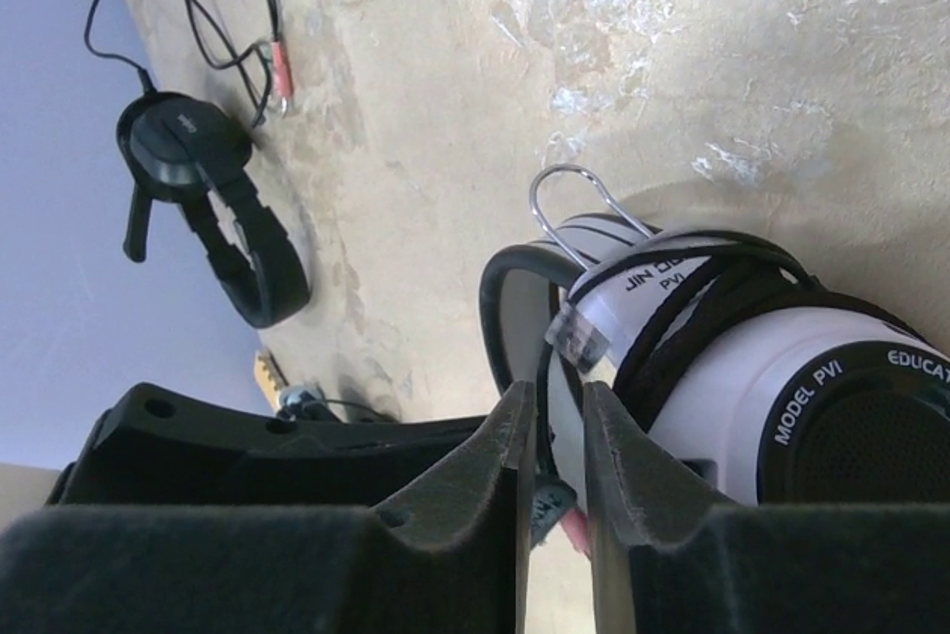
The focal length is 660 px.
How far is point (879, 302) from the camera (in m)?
0.182
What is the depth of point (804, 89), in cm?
17.6
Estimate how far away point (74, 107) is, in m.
0.632
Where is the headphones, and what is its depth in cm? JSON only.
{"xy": [184, 144], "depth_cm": 45.1}
